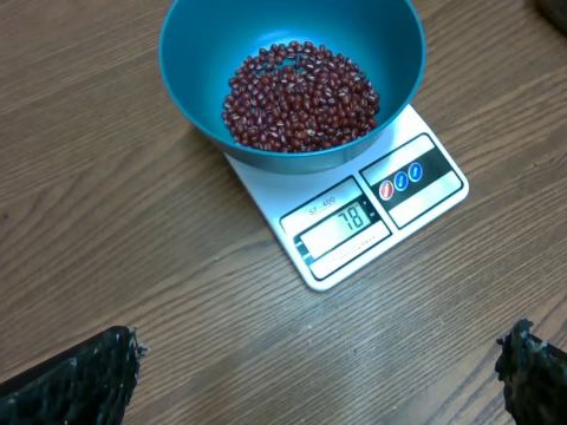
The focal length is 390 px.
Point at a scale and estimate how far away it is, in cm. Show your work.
Pixel: (343, 211)
Opposite edges: (271, 228), (428, 126)
Apparent span = √((428 − 271)² + (228 − 126)²) = 187 px
Physical span ≈ 15.2 cm
Distance from the camera = focal length × physical span ÷ apparent span = 390 × 15.2 ÷ 187 = 31.7 cm
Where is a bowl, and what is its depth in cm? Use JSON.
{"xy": [217, 31], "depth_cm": 28.3}
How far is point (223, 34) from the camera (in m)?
0.288
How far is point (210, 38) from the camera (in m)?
0.279
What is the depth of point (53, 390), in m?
0.068
